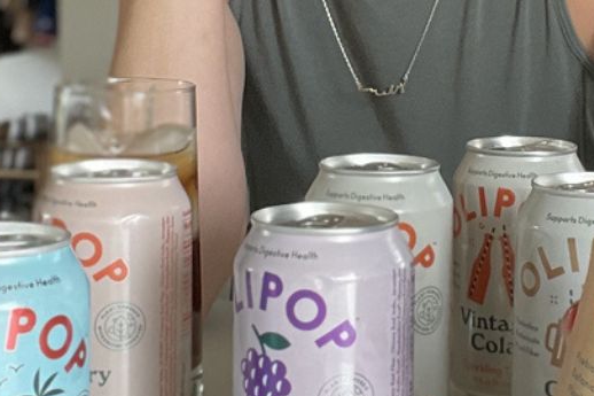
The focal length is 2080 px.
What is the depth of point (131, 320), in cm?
78.5
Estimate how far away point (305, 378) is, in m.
0.70
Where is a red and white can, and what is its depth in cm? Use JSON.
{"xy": [132, 301], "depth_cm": 78.2}
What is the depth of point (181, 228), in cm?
79.8
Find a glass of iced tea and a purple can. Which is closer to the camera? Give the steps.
Glass of iced tea: pixel (138, 136), depth ~ 84.3 cm
Purple can: pixel (321, 385), depth ~ 69.9 cm
Comparison: 69.9 < 84.3
Closer: purple can
